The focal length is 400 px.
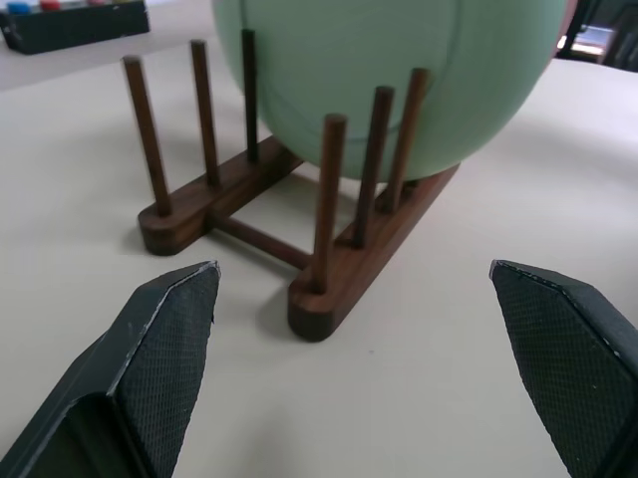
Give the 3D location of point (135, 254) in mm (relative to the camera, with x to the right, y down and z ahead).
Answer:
(-97, 7, 206)

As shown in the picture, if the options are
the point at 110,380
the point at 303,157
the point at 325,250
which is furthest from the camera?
the point at 303,157

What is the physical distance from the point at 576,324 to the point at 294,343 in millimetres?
119

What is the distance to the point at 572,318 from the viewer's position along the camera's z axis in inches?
2.75

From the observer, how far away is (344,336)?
0.574ft

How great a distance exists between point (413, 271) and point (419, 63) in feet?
0.342

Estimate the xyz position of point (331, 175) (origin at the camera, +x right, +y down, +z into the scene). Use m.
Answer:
(0.004, -0.023, 0.135)

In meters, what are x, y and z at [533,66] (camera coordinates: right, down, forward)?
(0.093, -0.076, 0.168)

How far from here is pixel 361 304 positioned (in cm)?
19.1

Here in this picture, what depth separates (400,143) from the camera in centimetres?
19.1

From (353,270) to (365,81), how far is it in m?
0.097

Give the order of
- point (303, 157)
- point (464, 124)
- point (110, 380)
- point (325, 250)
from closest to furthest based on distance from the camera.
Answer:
point (110, 380) < point (325, 250) < point (464, 124) < point (303, 157)

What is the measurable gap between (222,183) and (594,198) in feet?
0.885

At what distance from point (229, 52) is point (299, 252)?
0.130 m

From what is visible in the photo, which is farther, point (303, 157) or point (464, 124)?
point (303, 157)

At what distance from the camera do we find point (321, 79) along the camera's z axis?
211 millimetres

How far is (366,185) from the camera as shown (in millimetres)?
171

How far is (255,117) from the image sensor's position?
0.235 metres

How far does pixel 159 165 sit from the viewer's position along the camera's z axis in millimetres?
186

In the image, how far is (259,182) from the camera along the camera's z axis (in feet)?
0.827

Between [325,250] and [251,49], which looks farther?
[251,49]

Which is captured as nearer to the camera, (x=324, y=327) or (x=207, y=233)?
(x=324, y=327)

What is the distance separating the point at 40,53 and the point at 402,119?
476 millimetres
